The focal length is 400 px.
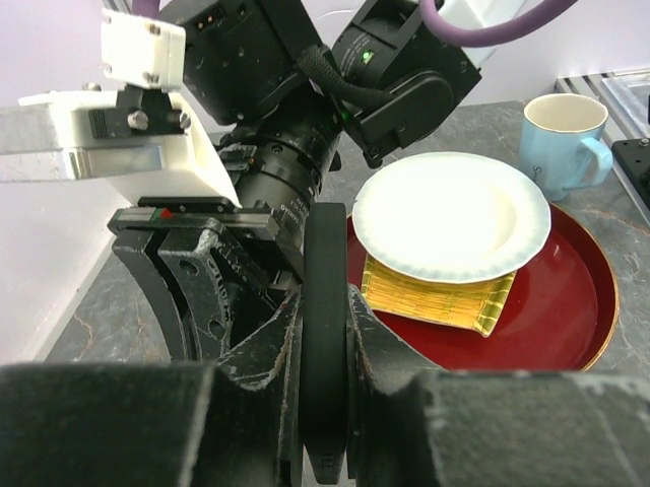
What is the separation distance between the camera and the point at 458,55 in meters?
0.212

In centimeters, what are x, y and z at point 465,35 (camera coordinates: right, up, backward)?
(5.9, 9.1, -17.1)

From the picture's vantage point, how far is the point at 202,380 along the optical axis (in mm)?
35

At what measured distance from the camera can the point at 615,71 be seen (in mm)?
671

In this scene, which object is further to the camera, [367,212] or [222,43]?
[367,212]

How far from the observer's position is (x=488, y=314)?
0.370m

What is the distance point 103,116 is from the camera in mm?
116

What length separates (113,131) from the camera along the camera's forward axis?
11.8 cm

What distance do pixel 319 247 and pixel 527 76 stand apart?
72.7cm

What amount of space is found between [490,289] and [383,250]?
111 mm

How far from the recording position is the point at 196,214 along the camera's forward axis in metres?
0.167

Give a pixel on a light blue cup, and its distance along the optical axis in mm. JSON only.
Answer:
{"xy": [562, 142], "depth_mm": 423}

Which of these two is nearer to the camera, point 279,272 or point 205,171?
point 205,171

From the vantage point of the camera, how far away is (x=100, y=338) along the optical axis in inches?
18.75

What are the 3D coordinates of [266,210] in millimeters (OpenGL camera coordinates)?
(-26, 14, -159)

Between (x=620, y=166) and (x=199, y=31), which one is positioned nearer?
(x=199, y=31)

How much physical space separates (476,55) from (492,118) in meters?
0.479

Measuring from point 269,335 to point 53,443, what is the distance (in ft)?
0.215
